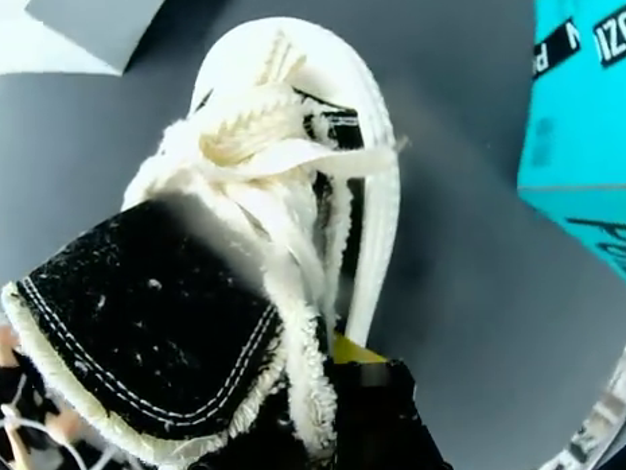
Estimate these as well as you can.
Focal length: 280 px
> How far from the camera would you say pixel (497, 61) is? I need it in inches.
7.6in
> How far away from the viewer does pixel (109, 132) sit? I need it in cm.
20.3cm
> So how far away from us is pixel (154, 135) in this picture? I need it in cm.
20.4cm
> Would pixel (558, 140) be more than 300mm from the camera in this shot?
No
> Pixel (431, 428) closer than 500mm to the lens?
Yes
